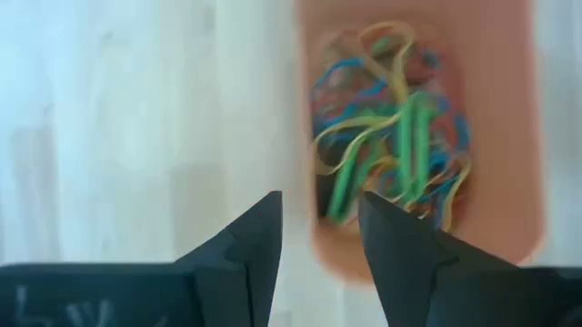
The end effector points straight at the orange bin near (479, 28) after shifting 119 millimetres right and 71 millimetres up.
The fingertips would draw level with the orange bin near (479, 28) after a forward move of 125 millimetres.
